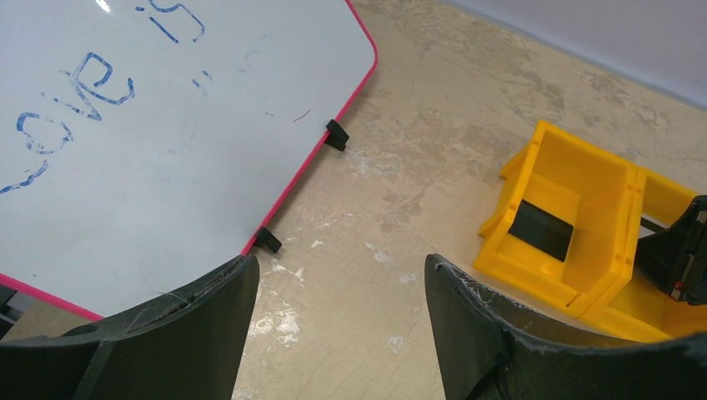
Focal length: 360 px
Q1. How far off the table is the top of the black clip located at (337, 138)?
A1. 0.037 m

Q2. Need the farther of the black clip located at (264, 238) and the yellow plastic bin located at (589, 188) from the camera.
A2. The yellow plastic bin

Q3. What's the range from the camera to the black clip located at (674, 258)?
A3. 0.345 m

